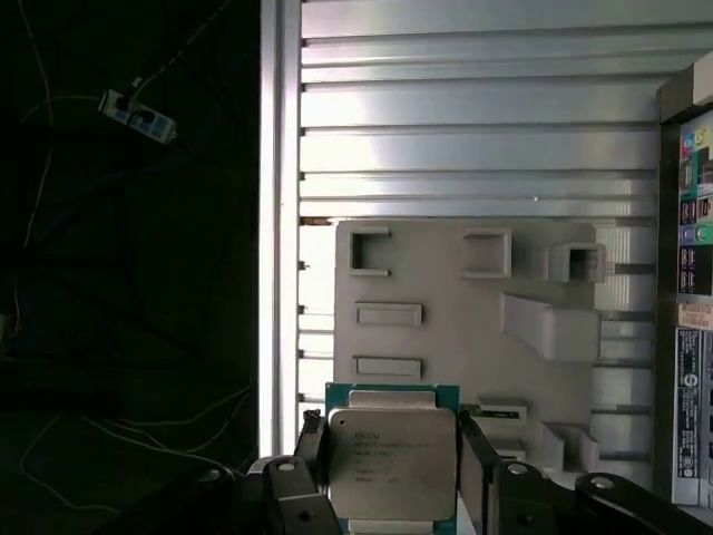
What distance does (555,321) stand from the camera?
0.234 meters

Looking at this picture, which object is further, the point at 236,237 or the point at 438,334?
the point at 236,237

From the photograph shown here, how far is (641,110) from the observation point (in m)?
0.360

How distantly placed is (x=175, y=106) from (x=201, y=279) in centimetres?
49.4

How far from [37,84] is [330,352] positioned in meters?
1.425

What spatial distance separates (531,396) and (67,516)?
1.555 m

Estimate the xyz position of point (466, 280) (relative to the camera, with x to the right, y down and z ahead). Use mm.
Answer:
(95, 4, 374)

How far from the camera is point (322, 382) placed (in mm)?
393

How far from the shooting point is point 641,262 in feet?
1.191

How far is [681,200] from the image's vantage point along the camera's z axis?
340mm

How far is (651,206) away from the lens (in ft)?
1.187

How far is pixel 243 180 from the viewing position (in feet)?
4.033

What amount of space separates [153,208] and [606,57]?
1.192 m

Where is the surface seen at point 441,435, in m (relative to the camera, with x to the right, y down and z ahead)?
(0.029, 0.053, 0.147)

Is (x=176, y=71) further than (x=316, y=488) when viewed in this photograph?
Yes

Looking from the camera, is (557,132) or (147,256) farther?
(147,256)

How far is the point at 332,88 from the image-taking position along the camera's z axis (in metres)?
0.392

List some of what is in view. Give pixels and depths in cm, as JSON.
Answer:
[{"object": "ribbed aluminium bench", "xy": [468, 146], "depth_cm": 37.7}, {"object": "pale grey moulded holder tray", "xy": [446, 323], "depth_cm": 37.7}, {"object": "cpu", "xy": [392, 461], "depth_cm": 14.7}]
